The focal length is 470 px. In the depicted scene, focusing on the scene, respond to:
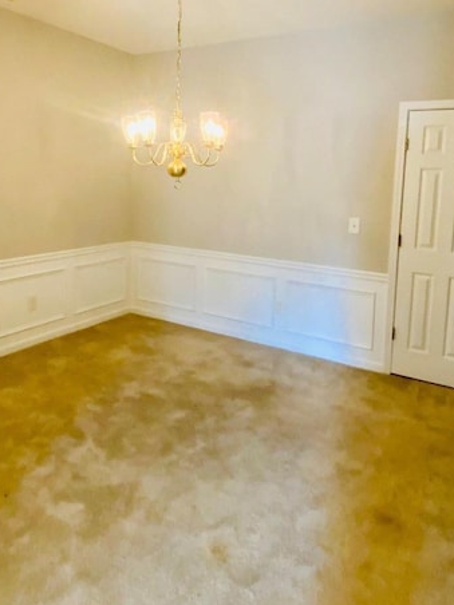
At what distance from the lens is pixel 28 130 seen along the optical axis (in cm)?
372

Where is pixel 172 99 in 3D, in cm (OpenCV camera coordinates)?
(-55, -204, 440)

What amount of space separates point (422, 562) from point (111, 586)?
1238mm

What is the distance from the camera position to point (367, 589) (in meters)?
2.03

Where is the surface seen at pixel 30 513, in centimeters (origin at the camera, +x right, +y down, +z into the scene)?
(-90, 92, 234)

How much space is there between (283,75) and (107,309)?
114 inches

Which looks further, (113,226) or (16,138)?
(113,226)

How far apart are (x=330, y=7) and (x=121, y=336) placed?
130 inches

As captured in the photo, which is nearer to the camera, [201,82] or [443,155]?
[443,155]

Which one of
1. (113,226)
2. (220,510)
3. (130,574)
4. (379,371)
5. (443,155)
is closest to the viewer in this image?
(130,574)

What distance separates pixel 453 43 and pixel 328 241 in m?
1.73

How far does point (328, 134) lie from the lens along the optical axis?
3.71 metres

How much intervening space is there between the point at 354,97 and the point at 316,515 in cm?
288

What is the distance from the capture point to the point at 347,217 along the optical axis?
150 inches

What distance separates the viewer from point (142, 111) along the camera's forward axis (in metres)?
2.68

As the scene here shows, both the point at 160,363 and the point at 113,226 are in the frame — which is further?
the point at 113,226

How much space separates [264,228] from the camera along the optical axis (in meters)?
4.23

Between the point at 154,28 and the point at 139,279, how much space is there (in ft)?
8.33

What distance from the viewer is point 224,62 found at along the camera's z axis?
397 centimetres

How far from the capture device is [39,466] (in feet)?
8.75

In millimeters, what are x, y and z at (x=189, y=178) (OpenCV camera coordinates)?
(-373, -1247, 4483)

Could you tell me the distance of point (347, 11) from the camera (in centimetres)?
313

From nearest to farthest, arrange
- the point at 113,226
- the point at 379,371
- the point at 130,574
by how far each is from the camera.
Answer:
1. the point at 130,574
2. the point at 379,371
3. the point at 113,226
